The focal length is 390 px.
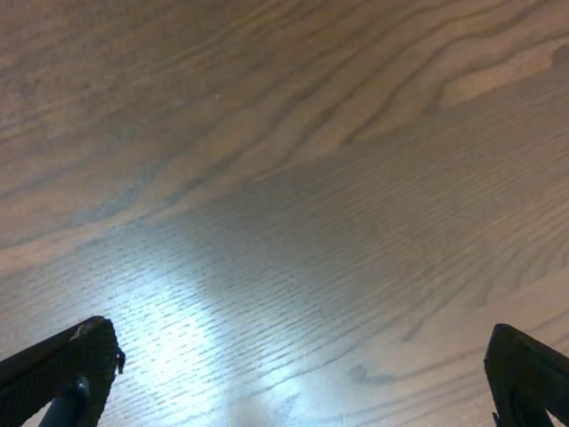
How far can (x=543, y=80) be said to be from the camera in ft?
0.95

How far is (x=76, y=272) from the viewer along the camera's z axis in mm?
257

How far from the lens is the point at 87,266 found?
0.26 meters

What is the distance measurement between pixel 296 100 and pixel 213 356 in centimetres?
19.8

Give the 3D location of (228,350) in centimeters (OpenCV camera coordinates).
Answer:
(-4.3, 10.4, 29.4)

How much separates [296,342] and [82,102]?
225mm

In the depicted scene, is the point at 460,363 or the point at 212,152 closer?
the point at 212,152

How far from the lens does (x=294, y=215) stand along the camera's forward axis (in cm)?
27.7

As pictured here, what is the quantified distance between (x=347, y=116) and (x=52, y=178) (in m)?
0.19

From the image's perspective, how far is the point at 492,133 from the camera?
292 mm

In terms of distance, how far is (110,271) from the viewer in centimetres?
26.2

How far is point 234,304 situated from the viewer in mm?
286

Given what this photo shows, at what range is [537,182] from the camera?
0.31 m

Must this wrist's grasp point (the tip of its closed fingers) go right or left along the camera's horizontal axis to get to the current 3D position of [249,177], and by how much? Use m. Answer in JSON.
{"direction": "left", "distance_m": 0.026}

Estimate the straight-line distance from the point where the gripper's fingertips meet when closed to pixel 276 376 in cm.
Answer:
23.5

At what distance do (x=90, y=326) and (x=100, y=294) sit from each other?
0.646ft

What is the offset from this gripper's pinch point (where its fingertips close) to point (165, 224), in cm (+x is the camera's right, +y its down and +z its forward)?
(-8.3, -2.7, 16.6)

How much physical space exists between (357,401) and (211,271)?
0.582 feet

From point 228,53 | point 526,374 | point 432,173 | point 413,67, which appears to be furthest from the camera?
point 432,173

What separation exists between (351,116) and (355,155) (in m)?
0.03

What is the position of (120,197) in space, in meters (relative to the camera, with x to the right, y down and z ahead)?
(-0.106, -0.010, 0.251)

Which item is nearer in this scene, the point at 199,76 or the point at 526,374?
the point at 526,374

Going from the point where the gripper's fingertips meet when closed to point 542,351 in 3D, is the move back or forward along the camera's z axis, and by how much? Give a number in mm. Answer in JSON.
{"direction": "back", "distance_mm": 21}

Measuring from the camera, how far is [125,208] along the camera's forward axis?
25.3 cm

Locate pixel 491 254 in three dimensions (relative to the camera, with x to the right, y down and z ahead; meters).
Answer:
(0.176, 0.035, 0.321)

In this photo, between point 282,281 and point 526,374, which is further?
point 282,281

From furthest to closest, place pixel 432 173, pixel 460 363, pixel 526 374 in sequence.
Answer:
pixel 460 363 > pixel 432 173 > pixel 526 374
